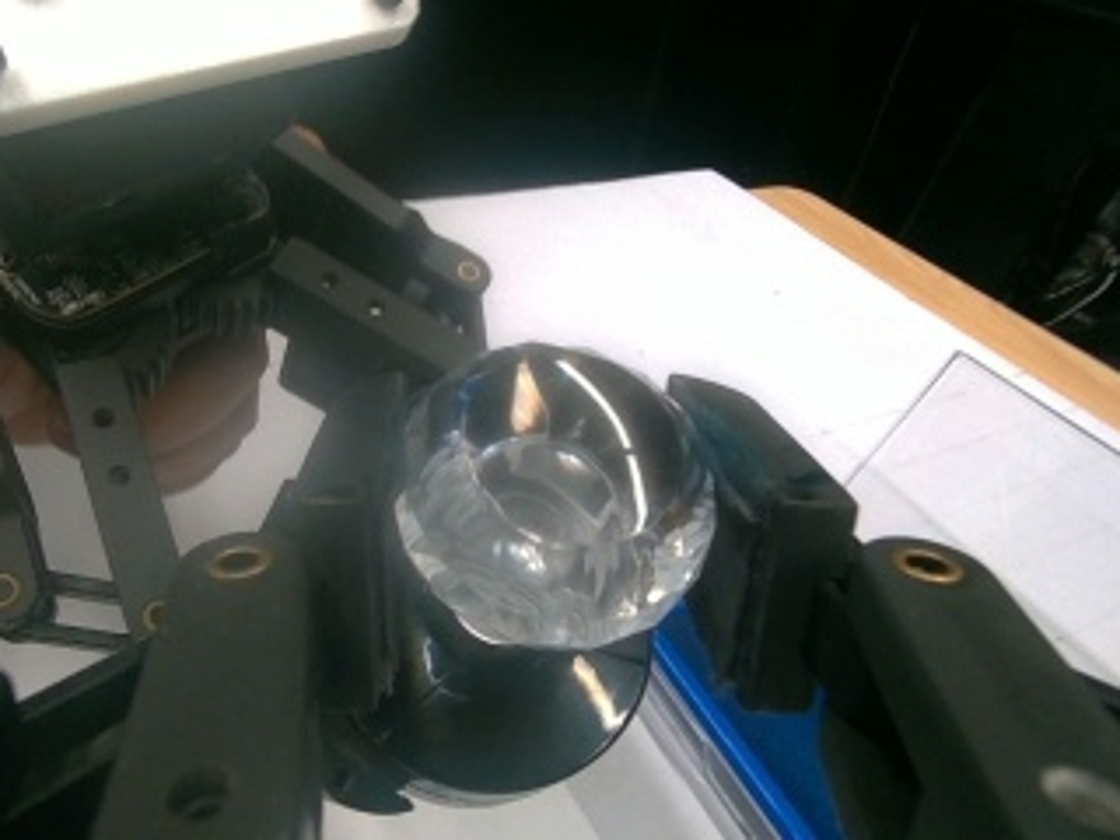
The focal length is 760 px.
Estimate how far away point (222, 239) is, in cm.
13.4
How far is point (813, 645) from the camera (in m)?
0.08
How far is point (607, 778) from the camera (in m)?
0.22
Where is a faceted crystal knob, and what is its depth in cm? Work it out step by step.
Position in the image: (554, 498)
Edges: (400, 495), (712, 495)
Span in pixels = 712 − 400 = 312 px
Physical span ≈ 3.3 cm
Depth = focal length × physical span ÷ span in pixels = 760 × 3.3 ÷ 312 = 8.0 cm
